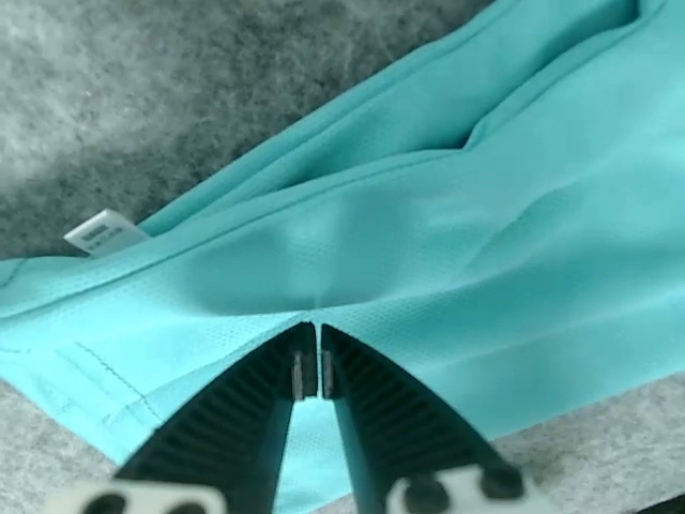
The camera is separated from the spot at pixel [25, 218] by 123 mm.
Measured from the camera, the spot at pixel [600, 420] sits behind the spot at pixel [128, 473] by 122 mm.
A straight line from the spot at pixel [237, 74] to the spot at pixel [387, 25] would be 35 mm long.
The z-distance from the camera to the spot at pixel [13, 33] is 100 mm.
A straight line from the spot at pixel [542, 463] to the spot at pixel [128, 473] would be 192 mm long.
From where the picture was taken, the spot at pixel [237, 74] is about 109 mm away.
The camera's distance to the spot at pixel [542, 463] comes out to 216 mm.
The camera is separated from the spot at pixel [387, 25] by 106 mm.
